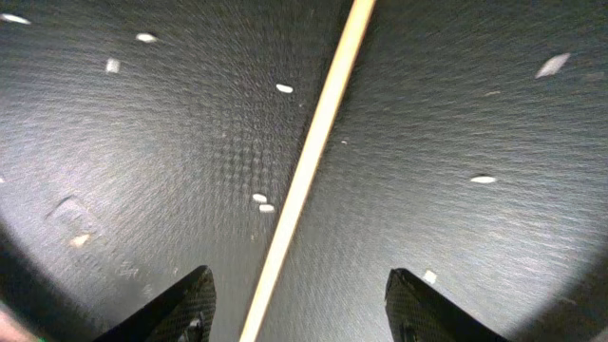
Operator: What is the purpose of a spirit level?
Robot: A spirit level is used to determine whether a surface is horizontal or vertical.
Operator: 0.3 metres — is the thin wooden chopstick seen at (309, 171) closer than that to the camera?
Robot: yes
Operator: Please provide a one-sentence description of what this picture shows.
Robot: A thin, pale stick lies across a dark, textured surface scattered with small white, grain-like pieces, with two black gripper fingertips visible at the bottom edge.
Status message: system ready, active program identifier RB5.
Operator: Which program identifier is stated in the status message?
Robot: The stated program identifier is RB5.
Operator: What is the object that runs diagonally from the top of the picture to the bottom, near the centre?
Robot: A thin, pale stick resembling a chopstick
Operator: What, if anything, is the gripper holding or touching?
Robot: The gripper does not appear to be holding anything.
